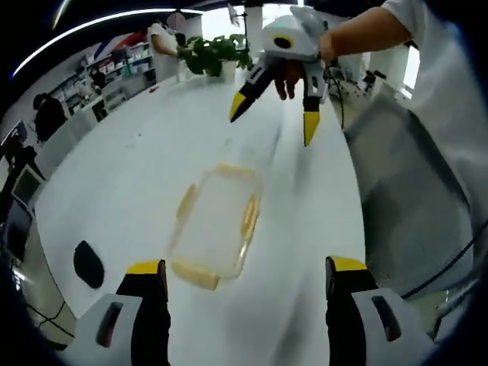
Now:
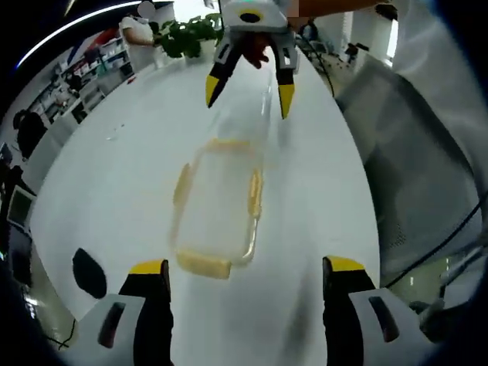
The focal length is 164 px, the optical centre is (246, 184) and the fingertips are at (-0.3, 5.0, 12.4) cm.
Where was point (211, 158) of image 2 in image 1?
[217, 181]
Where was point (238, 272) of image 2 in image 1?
[225, 286]
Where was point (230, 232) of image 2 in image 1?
[222, 250]
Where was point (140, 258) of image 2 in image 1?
[139, 257]
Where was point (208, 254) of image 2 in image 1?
[200, 266]
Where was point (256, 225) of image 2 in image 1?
[247, 247]
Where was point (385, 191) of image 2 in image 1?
[380, 230]
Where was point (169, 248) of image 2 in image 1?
[166, 255]
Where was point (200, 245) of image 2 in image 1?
[195, 257]
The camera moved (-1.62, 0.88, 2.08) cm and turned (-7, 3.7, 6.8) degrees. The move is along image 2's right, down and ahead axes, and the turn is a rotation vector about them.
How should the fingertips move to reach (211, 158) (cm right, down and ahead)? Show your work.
In image 1: (217, 181)
Lens distortion: small
Corrected for the turn = (217, 181) rotated by (7, -3.7, -6.8) degrees = (204, 165)
Parallax in x = 204 - 211 = -7 px, too small to triangulate
Estimated depth ~ 26.0 cm
Right of the camera = (x - centre x) * depth / focal length = (211 - 246) * 26.0 / 164 = -5.5 cm
Down from the camera = (y - centre y) * depth / focal length = (158 - 184) * 26.0 / 164 = -4.1 cm
From the fingertips = (right, down, depth) - fingertips = (-5.5, -4.1, 26.0) - (-0.3, 5.0, 12.4) = (-5.2, -9.1, 13.6) cm
Between the fingers? no
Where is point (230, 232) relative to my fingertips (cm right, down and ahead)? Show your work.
In image 1: (222, 250)
Lens distortion: too large to triangulate
Estimated depth ~ 19.4 cm
Right of the camera ~ -2.0 cm
Down from the camera ~ 5.8 cm
From the fingertips = (right, down, depth) - fingertips = (-2.0, 5.8, 19.4) - (-0.3, 5.0, 12.4) = (-1.7, 0.8, 7.0) cm
Between the fingers? no
